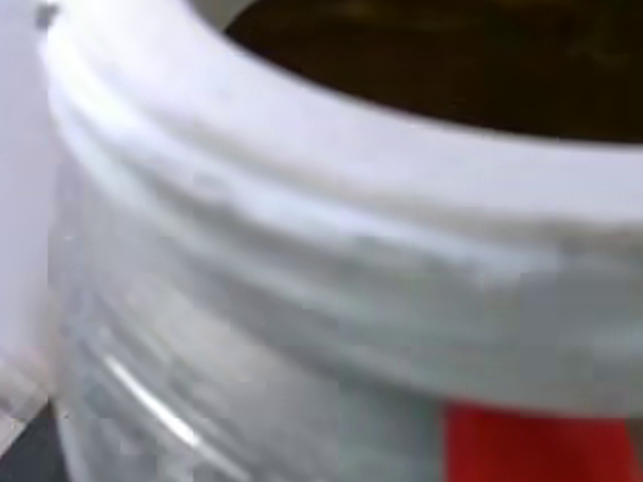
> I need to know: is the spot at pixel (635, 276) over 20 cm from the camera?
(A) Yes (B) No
B
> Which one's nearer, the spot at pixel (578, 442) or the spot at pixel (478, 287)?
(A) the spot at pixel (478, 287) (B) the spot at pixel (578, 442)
B
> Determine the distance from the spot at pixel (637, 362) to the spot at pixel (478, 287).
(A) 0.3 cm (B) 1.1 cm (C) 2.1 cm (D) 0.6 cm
C
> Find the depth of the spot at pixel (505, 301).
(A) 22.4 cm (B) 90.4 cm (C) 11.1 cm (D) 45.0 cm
C
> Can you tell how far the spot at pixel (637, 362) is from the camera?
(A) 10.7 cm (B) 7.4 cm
A
